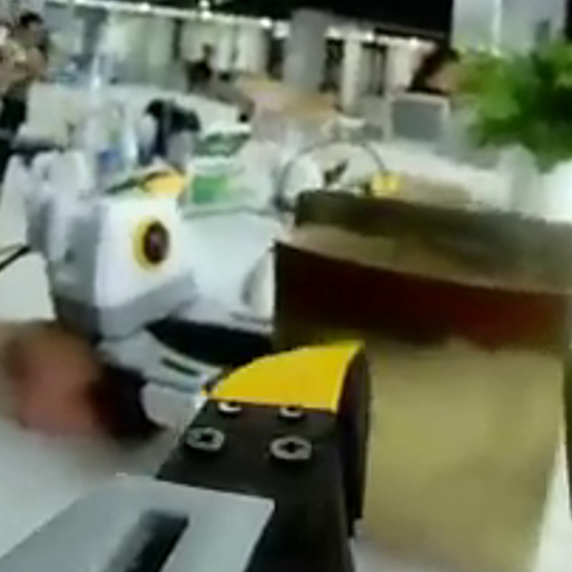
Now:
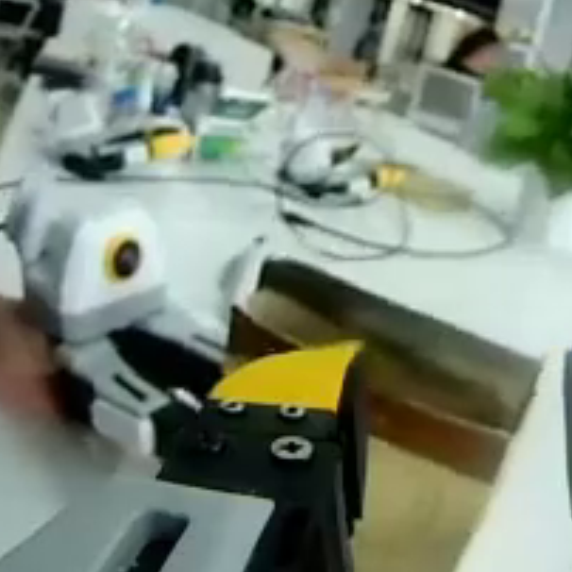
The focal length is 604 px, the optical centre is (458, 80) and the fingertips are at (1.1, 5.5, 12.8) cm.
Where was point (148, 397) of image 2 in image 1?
[200, 373]
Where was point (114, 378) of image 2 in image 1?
[161, 362]
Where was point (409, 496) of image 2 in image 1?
[484, 426]
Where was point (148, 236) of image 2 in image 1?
[172, 220]
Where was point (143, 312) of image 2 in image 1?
[176, 303]
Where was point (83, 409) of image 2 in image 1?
[132, 402]
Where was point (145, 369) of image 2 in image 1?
[191, 350]
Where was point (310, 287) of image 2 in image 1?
[363, 208]
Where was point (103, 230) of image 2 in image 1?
[129, 214]
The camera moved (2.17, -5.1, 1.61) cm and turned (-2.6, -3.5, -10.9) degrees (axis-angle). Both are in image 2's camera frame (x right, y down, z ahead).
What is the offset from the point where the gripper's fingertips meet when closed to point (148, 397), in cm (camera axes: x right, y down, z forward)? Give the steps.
Same point in image 1: (200, 373)
Lens distortion: too large to triangulate
Estimated depth ≈ 22.6 cm
Right of the camera ≈ -14.5 cm
Down from the camera ≈ 14.9 cm
From the fingertips = (right, down, depth) − fingertips = (-14.5, 14.9, 22.6) − (1.1, 5.5, 12.8) = (-15.6, 9.4, 9.8) cm
Between the fingers? no
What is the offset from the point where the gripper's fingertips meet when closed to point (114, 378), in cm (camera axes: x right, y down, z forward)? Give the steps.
Same point in image 1: (161, 362)
Lens distortion: too large to triangulate
Estimated depth ≈ 22.9 cm
Right of the camera ≈ -16.5 cm
Down from the camera ≈ 14.3 cm
From the fingertips = (right, down, depth) − fingertips = (-16.5, 14.3, 22.9) − (1.1, 5.5, 12.8) = (-17.6, 8.8, 10.1) cm
Between the fingers? no
